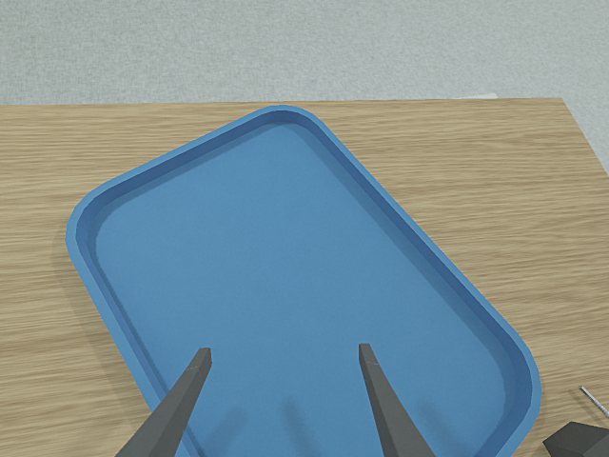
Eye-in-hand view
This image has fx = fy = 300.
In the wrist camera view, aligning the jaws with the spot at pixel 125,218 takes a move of eleven centimetres left and four centimetres up.
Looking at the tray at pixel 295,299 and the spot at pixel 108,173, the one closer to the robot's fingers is the tray.
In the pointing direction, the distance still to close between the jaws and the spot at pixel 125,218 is nine centimetres.
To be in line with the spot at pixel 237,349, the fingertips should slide three centimetres left.
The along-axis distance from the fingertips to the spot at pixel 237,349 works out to five centimetres.
